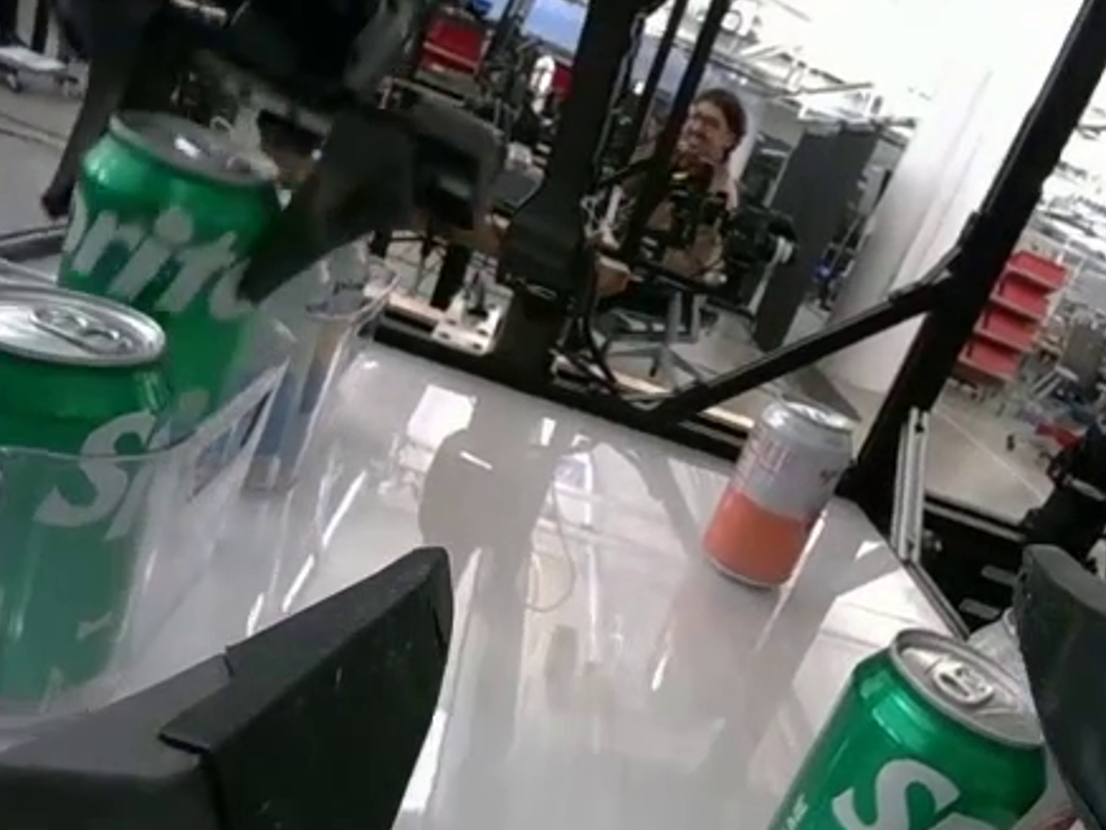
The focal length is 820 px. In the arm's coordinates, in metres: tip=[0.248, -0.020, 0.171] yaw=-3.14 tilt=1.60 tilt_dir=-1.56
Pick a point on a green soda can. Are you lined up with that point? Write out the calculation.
Green soda can: pixel (175, 203)
Where the gripper would land, going straight down: below the image
Gap right in the image: about -0.181 m
Gap up in the image: about 0.188 m
Image right, in the arm's axes = (cos(yaw), sin(yaw)) = (cos(-3.14), sin(-3.14)) = (-1.000, -0.002)
Image up, in the arm's axes = (-sin(yaw), cos(yaw)) = (0.002, -1.000)
Move = gap right * image right + gap up * image up = -0.181 * (-1.000, -0.002) + 0.188 * (0.002, -1.000) = (0.181, -0.188) m
New position = tip + move = (0.248, -0.020) + (0.181, -0.188) = (0.429, -0.208) m
Distance to move = sqrt(0.181^2 + (-0.188)^2) = 0.261 m
Lined up (within 0.02 m)? 0.261 >= 0.02, so no
